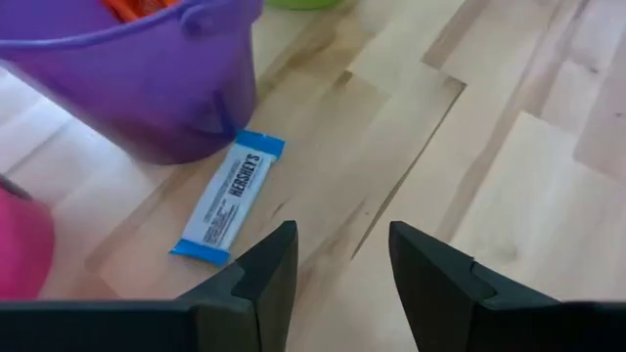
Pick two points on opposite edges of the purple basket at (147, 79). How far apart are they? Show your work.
True size ≈ 11.6 cm
Edge pixels: (25, 82), (254, 82)
Size in the image = 254 - 25 = 229 px
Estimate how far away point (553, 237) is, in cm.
19.6
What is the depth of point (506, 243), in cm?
19.4
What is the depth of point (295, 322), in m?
0.174
